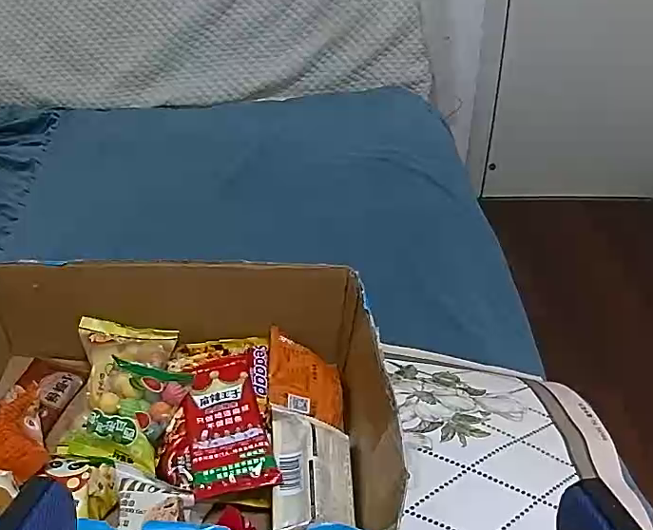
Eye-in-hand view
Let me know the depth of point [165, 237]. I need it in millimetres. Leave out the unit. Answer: 1169
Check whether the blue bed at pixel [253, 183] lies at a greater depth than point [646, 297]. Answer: no
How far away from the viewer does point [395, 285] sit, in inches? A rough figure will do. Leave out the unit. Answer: 41
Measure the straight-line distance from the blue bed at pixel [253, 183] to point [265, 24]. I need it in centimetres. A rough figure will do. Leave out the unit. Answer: 54
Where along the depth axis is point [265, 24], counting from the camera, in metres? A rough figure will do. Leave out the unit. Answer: 1.53
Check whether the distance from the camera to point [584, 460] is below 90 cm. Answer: yes
